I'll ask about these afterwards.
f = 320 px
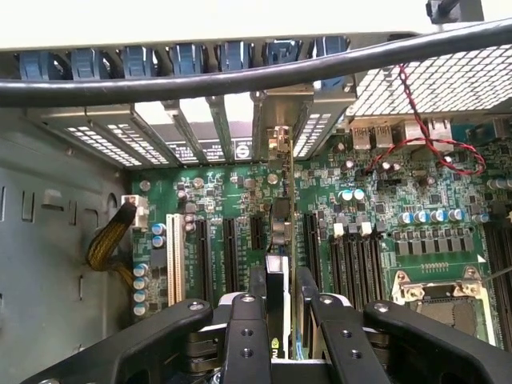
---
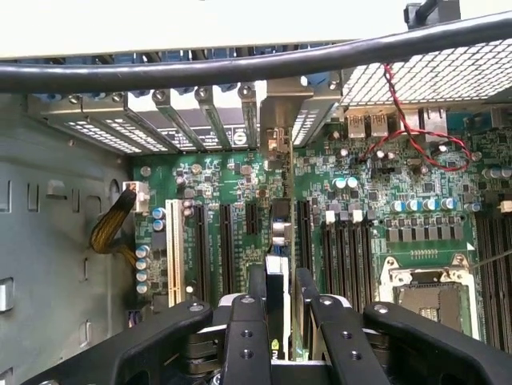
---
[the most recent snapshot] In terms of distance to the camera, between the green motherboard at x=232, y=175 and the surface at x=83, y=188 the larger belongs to the green motherboard at x=232, y=175.
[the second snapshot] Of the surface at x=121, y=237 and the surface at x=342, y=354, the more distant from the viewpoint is the surface at x=121, y=237.
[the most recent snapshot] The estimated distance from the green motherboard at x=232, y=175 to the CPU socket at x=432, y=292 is 0.183 metres.
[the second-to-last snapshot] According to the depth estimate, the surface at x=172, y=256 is 0.230 metres from the camera.
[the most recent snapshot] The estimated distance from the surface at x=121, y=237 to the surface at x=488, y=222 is 0.288 metres.
